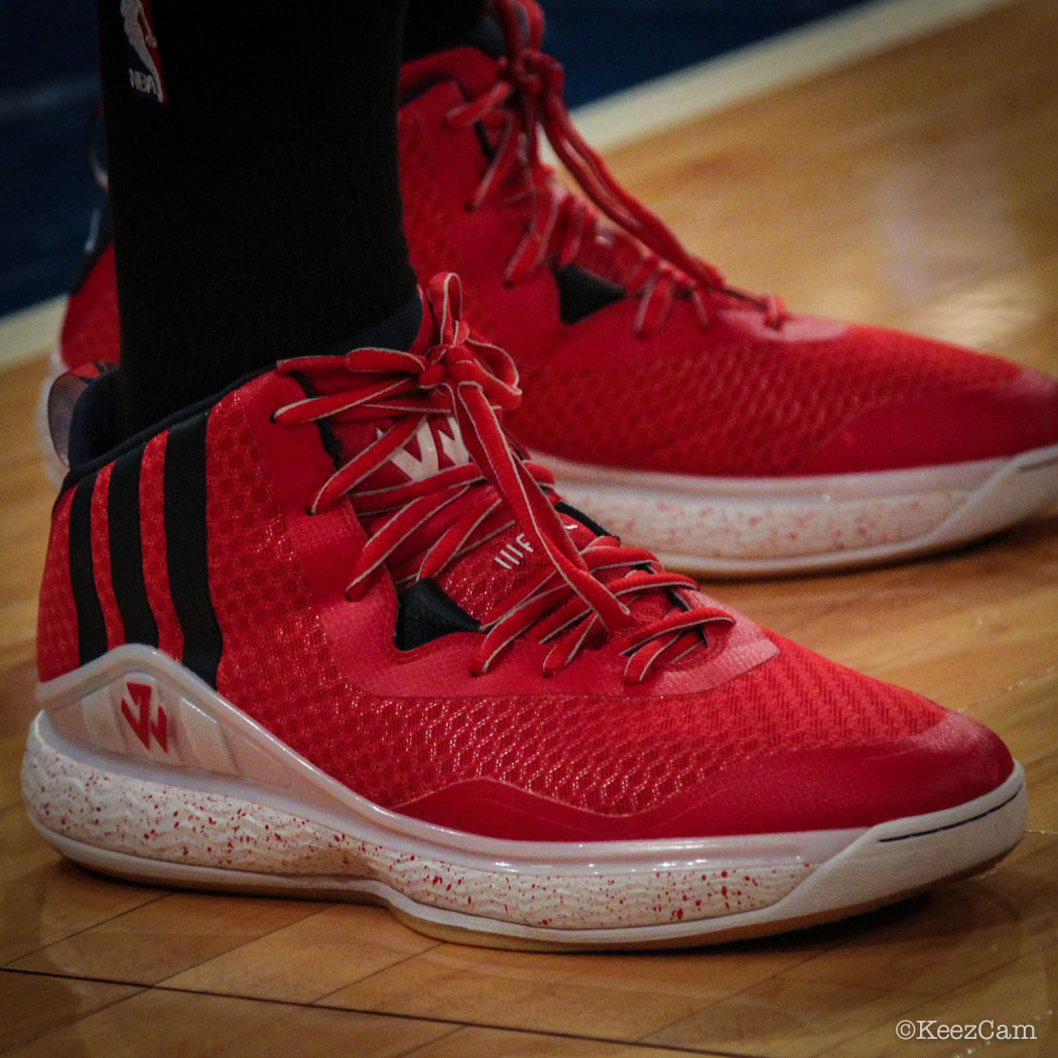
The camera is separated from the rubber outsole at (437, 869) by sixty-seven centimetres.
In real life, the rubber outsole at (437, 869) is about twenty-eight centimetres long.
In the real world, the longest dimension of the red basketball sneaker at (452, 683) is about thirty centimetres.
